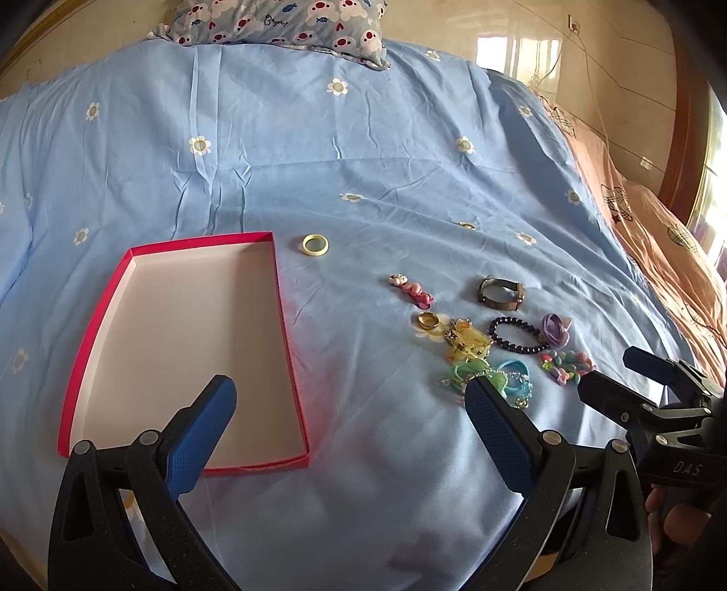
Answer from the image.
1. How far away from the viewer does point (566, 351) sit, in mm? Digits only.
236
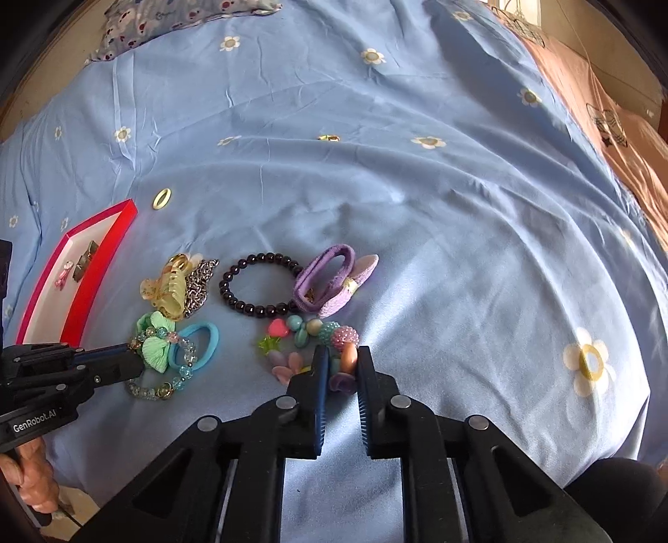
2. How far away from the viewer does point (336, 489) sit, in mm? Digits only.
89
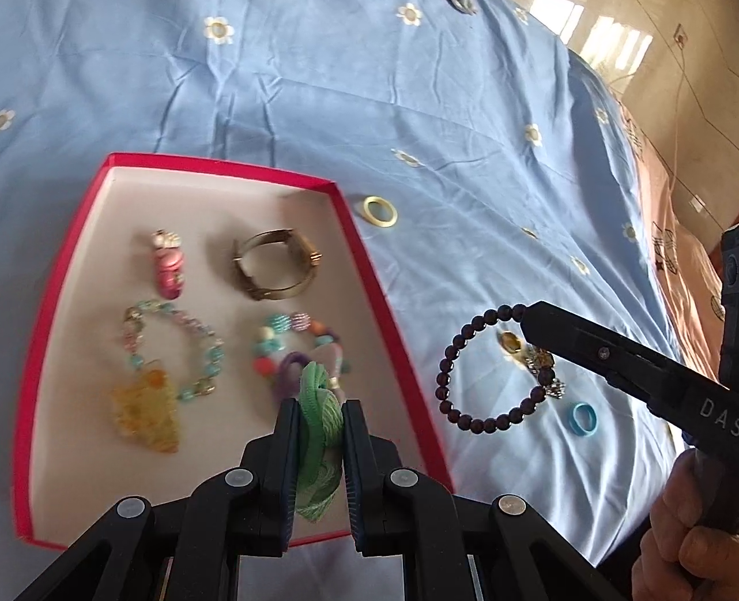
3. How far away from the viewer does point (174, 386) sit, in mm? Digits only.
164
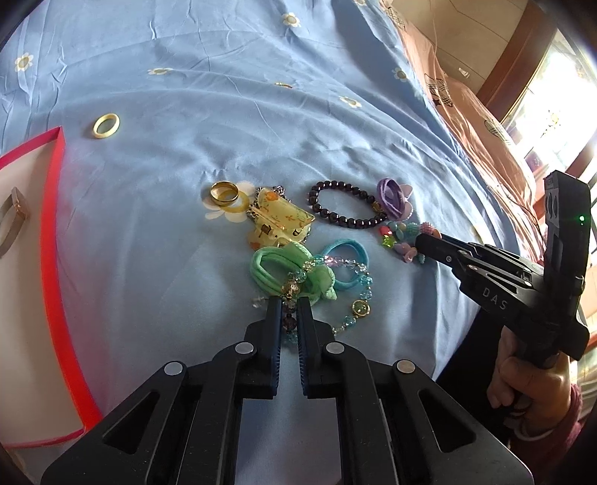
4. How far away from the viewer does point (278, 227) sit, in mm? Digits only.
142
